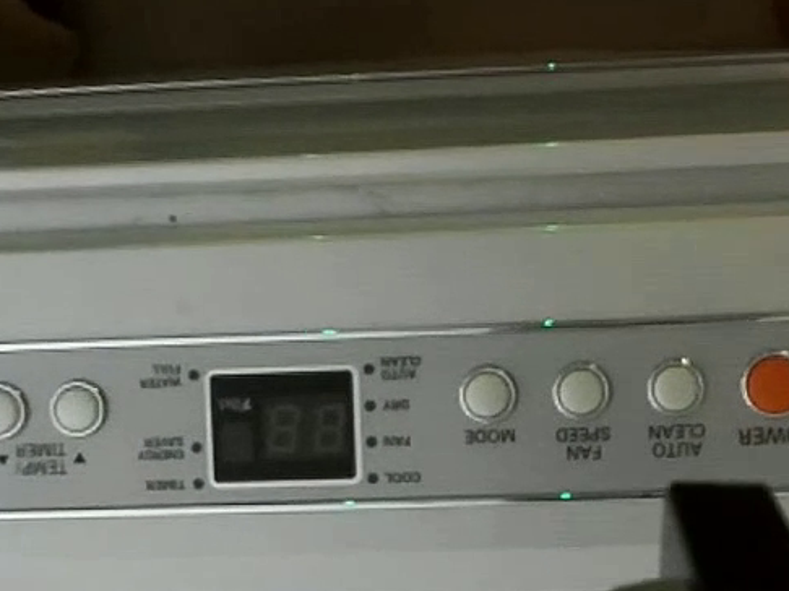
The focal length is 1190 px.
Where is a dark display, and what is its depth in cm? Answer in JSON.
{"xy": [283, 413], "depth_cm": 32.9}
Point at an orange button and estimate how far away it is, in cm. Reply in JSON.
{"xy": [773, 383], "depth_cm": 32.1}
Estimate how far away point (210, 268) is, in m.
0.329
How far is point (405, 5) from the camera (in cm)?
108.9
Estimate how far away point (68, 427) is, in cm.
33.2
